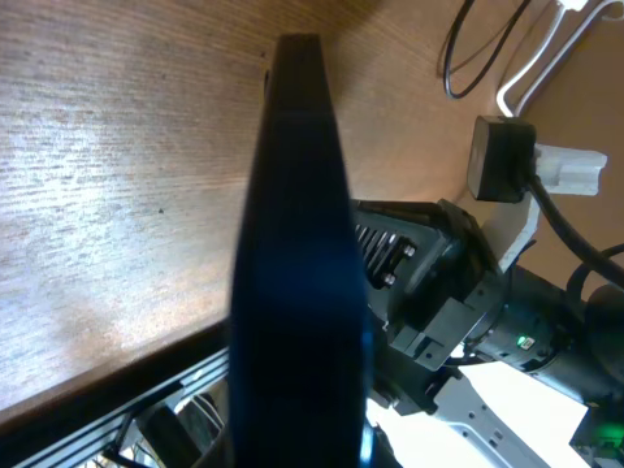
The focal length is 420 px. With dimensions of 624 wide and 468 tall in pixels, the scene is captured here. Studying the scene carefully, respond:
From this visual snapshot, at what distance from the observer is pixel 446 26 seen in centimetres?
29.6

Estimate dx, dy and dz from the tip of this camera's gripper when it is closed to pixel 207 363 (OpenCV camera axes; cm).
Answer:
(-7.8, 6.7, 23.1)

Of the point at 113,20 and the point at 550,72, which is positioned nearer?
the point at 113,20

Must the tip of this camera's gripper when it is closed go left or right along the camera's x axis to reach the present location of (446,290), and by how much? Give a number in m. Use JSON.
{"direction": "right", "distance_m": 0.074}

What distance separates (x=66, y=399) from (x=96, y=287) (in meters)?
0.093

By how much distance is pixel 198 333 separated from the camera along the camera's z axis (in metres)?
0.325

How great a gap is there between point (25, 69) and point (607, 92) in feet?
3.017

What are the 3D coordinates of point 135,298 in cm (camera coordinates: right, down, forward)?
(-9.7, 3.5, 23.0)

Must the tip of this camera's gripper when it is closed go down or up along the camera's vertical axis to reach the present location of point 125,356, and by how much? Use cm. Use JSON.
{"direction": "down", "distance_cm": 4.4}

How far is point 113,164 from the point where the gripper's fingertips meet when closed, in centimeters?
11.2

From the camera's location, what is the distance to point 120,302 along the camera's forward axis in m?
0.220

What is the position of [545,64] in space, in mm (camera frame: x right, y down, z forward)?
(352, -256, 642)

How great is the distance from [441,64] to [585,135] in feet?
2.020

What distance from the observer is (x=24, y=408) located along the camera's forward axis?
0.714 feet

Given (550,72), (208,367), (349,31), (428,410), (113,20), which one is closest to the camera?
(113,20)

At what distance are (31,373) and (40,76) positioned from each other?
155mm

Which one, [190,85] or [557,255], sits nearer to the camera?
[190,85]

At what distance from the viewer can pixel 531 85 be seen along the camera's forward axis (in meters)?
0.668

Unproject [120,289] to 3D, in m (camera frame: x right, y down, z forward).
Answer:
(-0.098, 0.028, 0.213)

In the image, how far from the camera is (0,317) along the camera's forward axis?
0.165 metres

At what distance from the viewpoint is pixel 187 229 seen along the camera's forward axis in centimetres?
22.4

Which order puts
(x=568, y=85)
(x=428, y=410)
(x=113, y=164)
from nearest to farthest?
(x=113, y=164) → (x=428, y=410) → (x=568, y=85)

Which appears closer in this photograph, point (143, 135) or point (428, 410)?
point (143, 135)

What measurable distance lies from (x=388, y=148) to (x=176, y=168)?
22.9 centimetres

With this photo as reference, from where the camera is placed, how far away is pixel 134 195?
0.579 feet

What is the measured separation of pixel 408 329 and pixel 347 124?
0.139m

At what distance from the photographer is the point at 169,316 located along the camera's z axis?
0.273 metres
